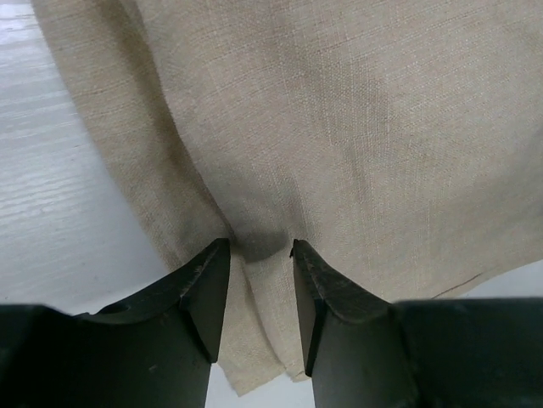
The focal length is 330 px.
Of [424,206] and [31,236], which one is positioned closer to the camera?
[31,236]

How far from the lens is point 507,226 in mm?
219

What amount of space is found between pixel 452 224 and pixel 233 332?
143 millimetres

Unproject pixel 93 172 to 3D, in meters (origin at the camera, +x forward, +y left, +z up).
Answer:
(0.121, 0.066, 0.013)

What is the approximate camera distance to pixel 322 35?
0.123 metres

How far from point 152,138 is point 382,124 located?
3.86 inches

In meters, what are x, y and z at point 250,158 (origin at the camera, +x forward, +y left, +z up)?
(0.133, 0.009, 0.020)

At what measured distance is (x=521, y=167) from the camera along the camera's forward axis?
0.643 feet

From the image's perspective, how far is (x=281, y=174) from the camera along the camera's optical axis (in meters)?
0.142

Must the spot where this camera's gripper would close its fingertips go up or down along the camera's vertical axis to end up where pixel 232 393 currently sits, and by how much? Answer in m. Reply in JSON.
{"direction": "down", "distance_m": 0.100}

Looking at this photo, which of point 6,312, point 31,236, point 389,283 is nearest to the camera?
point 6,312

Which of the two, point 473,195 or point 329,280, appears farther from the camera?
point 473,195

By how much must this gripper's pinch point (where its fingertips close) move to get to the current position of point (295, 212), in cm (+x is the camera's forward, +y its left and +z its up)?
(0.5, -1.6, 1.4)

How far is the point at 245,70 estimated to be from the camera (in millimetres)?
120

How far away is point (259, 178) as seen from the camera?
0.138 m

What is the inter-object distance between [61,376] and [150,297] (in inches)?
1.65

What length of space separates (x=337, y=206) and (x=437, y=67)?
0.251ft

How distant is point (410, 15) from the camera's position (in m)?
0.132

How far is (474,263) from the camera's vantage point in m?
0.227

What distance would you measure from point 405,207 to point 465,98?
0.199 feet

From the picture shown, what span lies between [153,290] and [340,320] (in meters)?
0.053

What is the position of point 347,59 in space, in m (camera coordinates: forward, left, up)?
(0.130, -0.029, 0.059)

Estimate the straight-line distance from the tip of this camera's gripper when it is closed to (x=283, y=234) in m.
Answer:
0.014

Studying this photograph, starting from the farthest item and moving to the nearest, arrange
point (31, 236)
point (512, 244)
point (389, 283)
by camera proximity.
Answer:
point (512, 244)
point (389, 283)
point (31, 236)

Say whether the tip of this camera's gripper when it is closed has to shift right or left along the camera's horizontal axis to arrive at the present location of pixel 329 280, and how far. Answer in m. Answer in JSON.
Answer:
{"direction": "right", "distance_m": 0.022}

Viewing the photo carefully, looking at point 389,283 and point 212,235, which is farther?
point 389,283

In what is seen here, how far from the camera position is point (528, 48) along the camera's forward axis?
0.529ft
